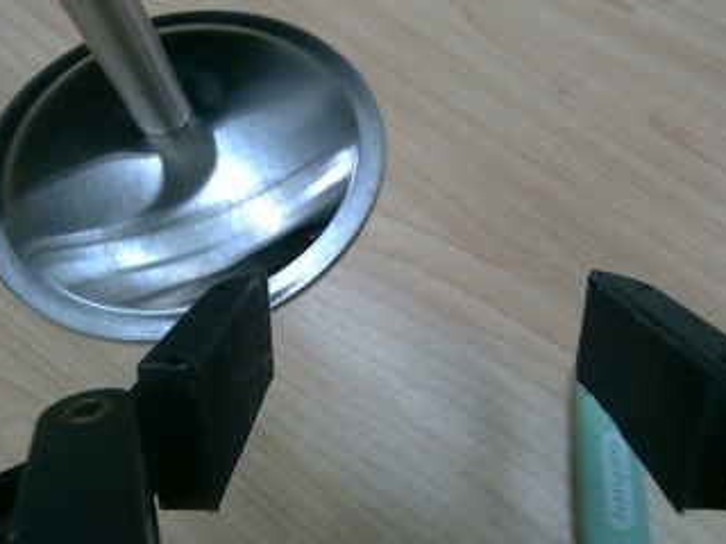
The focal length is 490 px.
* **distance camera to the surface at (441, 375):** 150mm.
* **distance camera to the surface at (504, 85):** 197mm.
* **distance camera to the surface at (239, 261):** 164mm.
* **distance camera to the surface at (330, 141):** 182mm.
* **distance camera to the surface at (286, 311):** 160mm.
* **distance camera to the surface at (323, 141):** 182mm.
